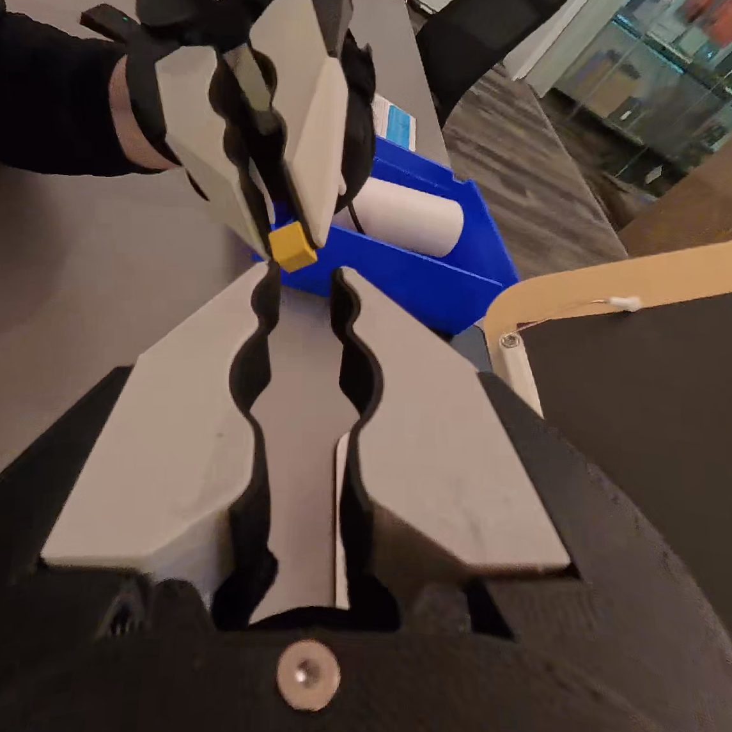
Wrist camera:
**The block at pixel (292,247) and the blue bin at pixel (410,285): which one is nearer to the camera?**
It's the block.

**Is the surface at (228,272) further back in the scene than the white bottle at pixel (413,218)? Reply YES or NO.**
NO

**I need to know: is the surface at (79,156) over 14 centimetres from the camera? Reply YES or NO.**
YES

